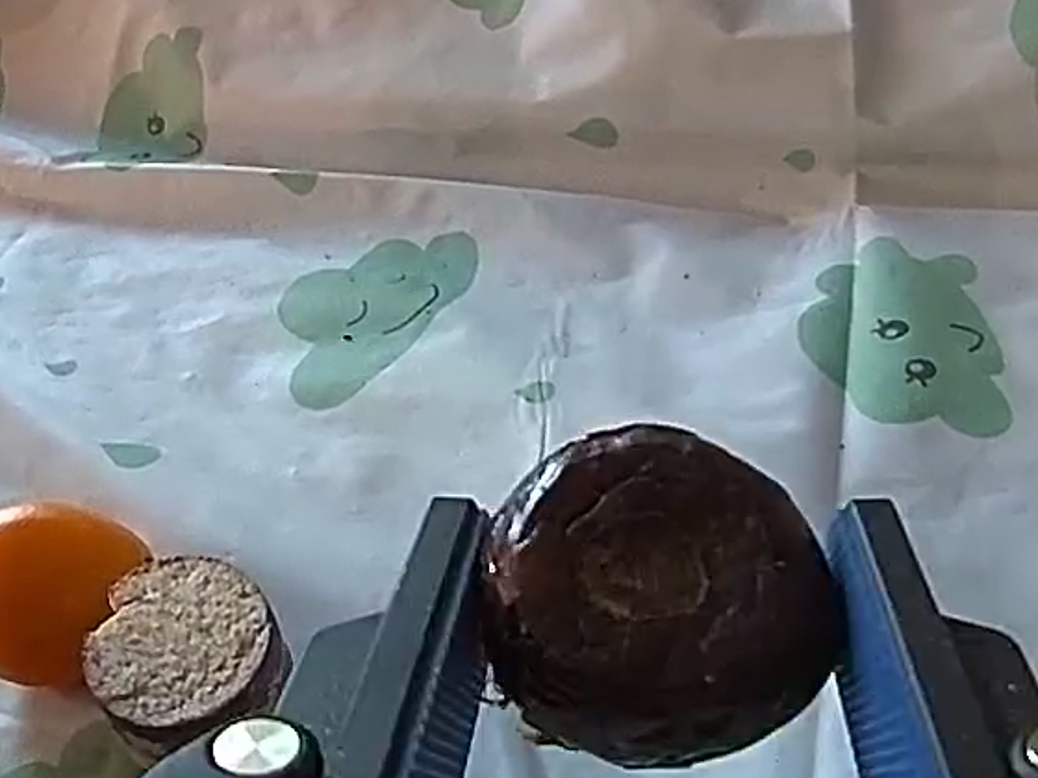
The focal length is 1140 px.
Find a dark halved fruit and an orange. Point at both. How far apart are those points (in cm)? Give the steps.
Dark halved fruit: at (662, 612), depth ≈ 10.3 cm
Orange: at (36, 569), depth ≈ 17.1 cm
Offset in the image plane ≈ 11.0 cm
Depth offset = 17.1 - 10.3 = 6.8 cm
Total distance = √(offset in the image plane² + depth offset²) = √(11.0² + 6.8²) = 12.9 cm
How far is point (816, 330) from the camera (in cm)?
24.7
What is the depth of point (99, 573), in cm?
17.6
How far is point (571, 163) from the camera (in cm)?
31.1
